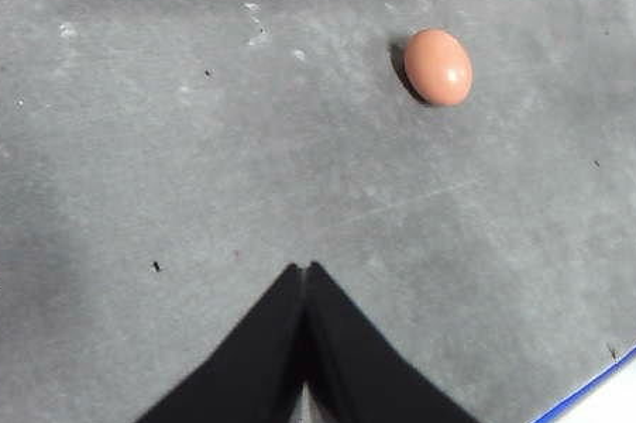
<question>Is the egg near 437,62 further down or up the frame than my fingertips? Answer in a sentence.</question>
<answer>The egg near 437,62 is further up in the frame.</answer>
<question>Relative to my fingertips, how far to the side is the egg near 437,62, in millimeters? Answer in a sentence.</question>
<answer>With respect to the gripper tips, the lateral displacement of the egg near 437,62 is 91mm right.</answer>
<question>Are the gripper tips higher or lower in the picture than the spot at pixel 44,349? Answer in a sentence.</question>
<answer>In the picture, the gripper tips appear higher than the spot at pixel 44,349.</answer>
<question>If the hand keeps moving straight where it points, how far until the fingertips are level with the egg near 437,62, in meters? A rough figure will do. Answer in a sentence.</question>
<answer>The remaining forward travel before the fingers are even with the egg near 437,62 is 0.33m.</answer>
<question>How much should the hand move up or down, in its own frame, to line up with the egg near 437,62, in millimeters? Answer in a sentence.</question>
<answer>The TCP, moving up or down in the gripper's frame to center on the egg near 437,62, needs to go 44mm down.</answer>
